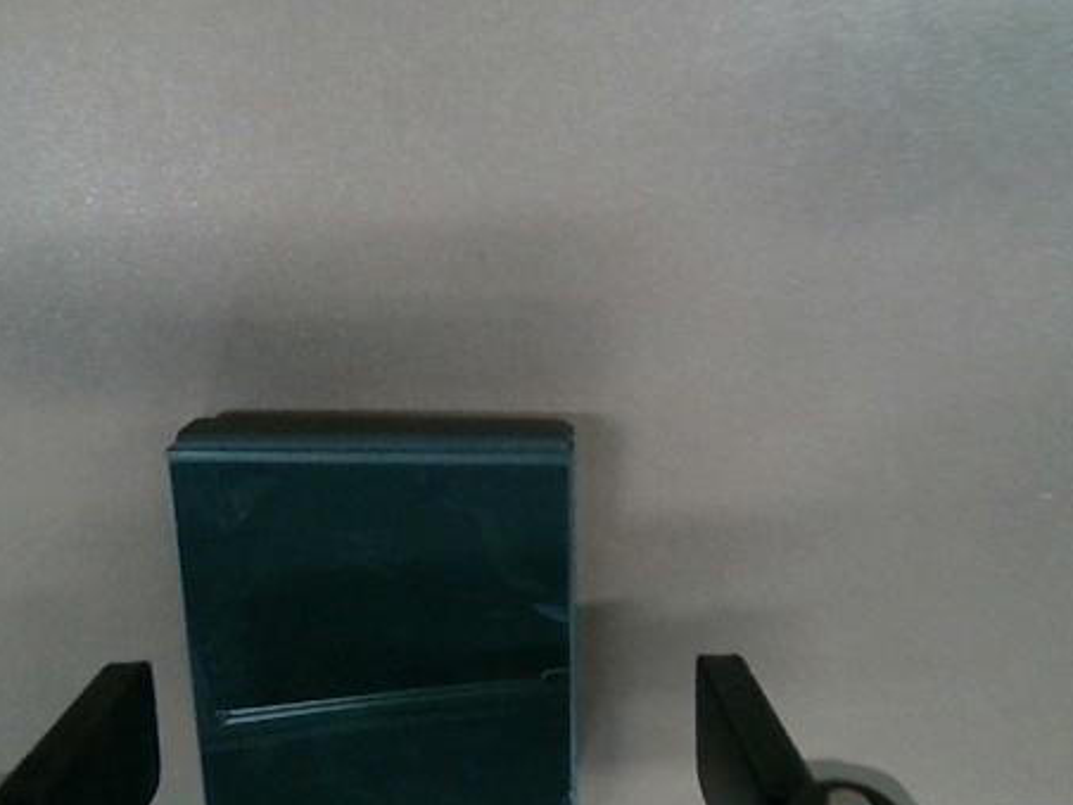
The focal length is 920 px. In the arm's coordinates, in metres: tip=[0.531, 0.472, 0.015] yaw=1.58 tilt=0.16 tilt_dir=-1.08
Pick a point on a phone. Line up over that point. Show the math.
Phone: pixel (376, 635)
Going straight down, the gripper lands at: (429, 669)
Error right in the image ≈ -0.010 m
Error up in the image ≈ 0.006 m
Image right, in the arm's axes = (cos(yaw), sin(yaw)) = (cos(1.58), sin(1.58)) = (-0.009, 1.000)
Image up, in the arm's axes = (-sin(yaw), cos(yaw)) = (-1.000, -0.009)
Move = error right * image right + error up * image up = -0.010 * (-0.009, 1.000) + 0.006 * (-1.000, -0.009) = (-0.006, -0.010) m
Target = tip + move = (0.531, 0.472) + (-0.006, -0.010) = (0.525, 0.462) m
Distance to move = sqrt((-0.006)^2 + (-0.010)^2) = 0.012 m
Lined up before the move (within 0.02 m)? 0.012 < 0.02, so yes
